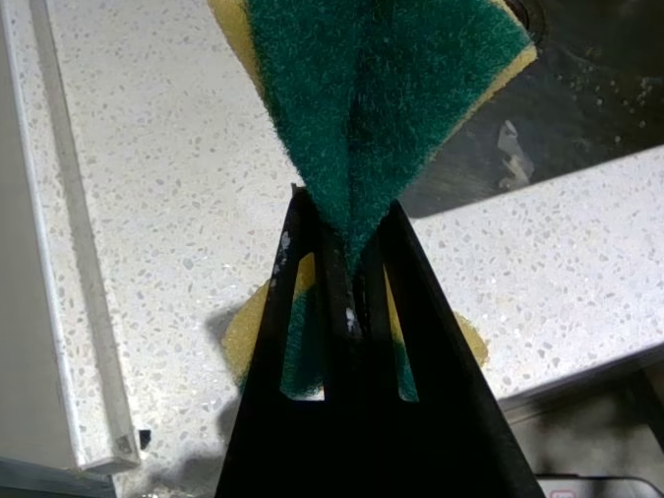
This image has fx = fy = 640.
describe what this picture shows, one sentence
A black gripper pinches a folded green and yellow scouring sponge over a white speckled countertop, next to a dark, wet sink.
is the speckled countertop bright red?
No, the speckled countertop is white.
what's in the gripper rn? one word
Sponge
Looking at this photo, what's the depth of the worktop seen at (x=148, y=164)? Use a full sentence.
Seen from the camera, the worktop seen at (x=148, y=164) lies at a depth of 32.0 cm.
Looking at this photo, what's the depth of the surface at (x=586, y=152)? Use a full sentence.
The surface at (x=586, y=152) lies at roughly 60.6 cm from the camera.
